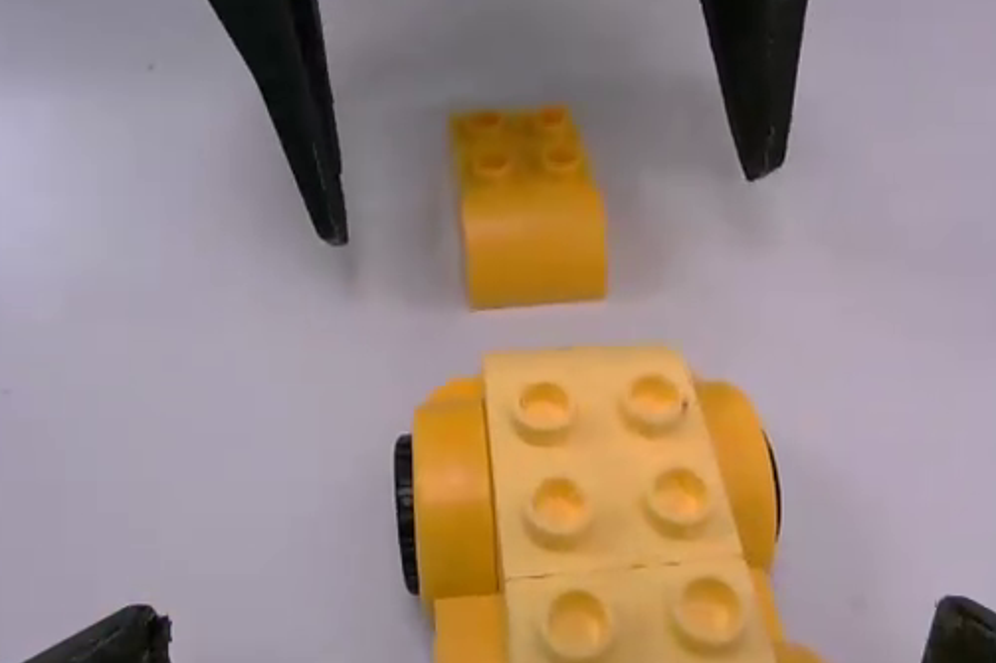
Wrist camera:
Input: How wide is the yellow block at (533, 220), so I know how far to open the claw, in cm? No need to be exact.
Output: 3 centimetres
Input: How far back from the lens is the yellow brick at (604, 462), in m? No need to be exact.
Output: 0.11 metres
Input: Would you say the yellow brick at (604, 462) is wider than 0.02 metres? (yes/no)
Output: yes
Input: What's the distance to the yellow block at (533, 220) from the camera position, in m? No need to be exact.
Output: 0.17 metres
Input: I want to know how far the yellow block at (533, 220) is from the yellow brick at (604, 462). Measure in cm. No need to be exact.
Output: 8 centimetres
